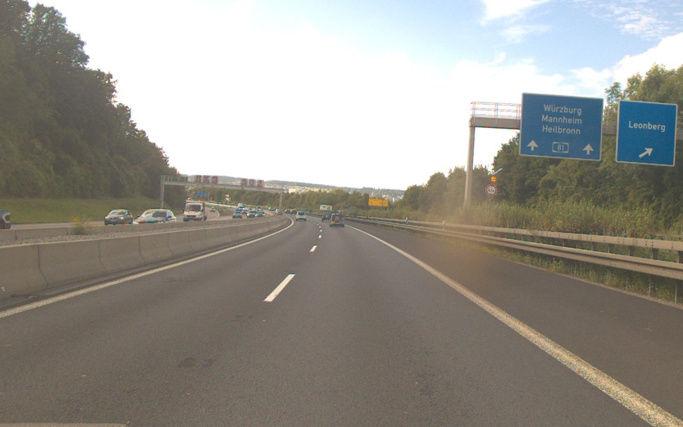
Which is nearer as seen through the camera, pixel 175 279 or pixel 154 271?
pixel 175 279

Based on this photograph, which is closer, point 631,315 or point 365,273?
point 631,315

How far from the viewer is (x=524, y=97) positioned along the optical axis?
47.3 m

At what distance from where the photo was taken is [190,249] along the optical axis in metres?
28.0

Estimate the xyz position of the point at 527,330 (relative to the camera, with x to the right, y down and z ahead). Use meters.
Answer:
(2.55, 1.53, 9.72)

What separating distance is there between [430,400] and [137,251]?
656 inches

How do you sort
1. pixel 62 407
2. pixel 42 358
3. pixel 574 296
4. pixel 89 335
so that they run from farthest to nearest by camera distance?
1. pixel 574 296
2. pixel 89 335
3. pixel 42 358
4. pixel 62 407

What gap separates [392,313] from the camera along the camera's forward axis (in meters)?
11.5

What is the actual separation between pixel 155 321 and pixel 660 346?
269 inches

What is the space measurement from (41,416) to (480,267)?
17658 mm

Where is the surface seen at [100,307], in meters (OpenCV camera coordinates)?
(-3.88, 1.44, 11.84)

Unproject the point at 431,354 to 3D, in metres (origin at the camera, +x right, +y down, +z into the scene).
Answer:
(1.00, 1.50, 7.98)

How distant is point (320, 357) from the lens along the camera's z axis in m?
7.95

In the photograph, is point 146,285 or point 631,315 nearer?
point 631,315

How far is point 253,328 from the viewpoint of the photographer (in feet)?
32.4

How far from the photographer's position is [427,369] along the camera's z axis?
285 inches

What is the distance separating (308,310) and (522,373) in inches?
205

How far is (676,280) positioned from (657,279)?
601mm

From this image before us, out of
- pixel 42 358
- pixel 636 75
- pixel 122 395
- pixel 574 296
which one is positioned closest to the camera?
pixel 122 395

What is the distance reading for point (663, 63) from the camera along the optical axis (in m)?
63.5

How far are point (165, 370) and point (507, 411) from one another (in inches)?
137

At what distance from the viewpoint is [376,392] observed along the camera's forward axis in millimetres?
6345

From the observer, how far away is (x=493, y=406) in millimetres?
5811
